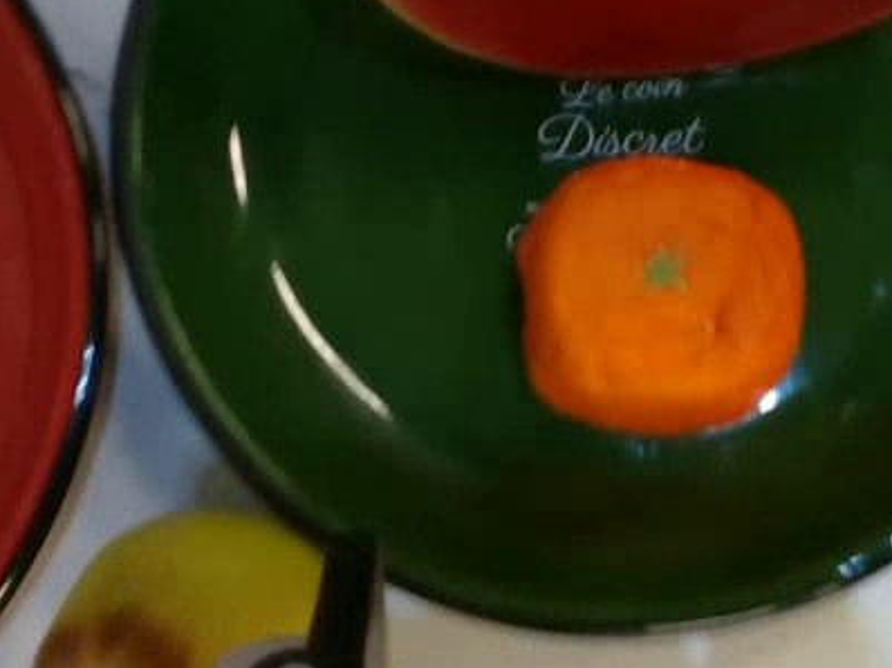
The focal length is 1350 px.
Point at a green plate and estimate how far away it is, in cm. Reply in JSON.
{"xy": [294, 200], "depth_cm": 33.2}
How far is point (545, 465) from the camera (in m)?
0.314
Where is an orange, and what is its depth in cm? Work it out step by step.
Position in the image: (662, 294)
Opposite edges: (523, 295), (803, 295)
Apparent size = 803 - 523 = 280 px
Physical size: about 5.8 cm
Depth = focal length * physical size / apparent size = 1350 * 5.8 / 280 = 28.0 cm
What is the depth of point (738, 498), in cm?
30.4
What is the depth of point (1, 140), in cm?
33.9
